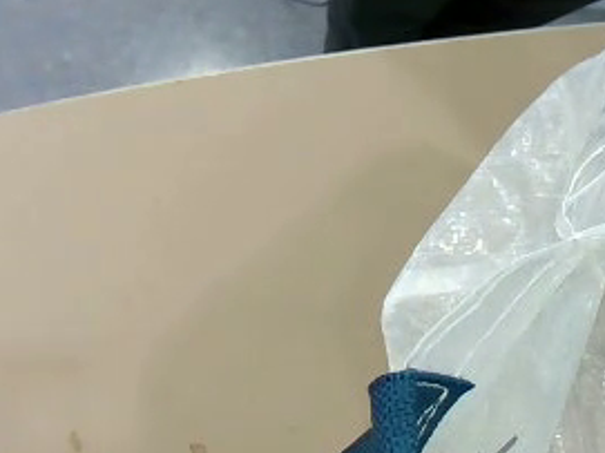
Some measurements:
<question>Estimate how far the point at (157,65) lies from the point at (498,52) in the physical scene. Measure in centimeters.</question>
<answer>roughly 99.4 centimeters</answer>
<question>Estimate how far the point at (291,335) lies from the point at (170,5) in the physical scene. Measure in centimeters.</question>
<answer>roughly 111.5 centimeters</answer>
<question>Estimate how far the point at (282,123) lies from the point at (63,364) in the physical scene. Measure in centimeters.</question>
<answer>roughly 16.4 centimeters</answer>
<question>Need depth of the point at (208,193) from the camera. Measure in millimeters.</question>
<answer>roughly 405 millimeters</answer>
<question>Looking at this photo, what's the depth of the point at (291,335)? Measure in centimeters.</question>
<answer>roughly 39.1 centimeters</answer>
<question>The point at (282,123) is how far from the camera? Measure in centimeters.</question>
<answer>roughly 41.9 centimeters</answer>
